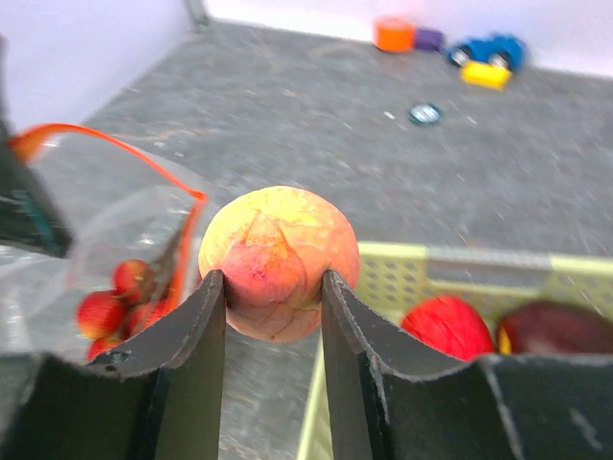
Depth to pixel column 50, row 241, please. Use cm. It's 21.6 centimetres away.
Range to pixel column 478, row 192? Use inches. Estimated at 17.3 inches.
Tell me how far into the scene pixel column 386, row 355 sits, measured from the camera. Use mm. Depth: 76 millimetres.
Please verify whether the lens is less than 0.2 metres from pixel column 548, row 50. no
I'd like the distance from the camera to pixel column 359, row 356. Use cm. The depth is 7.6 centimetres.
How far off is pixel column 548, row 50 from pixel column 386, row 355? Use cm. Roughly 61.8 centimetres.
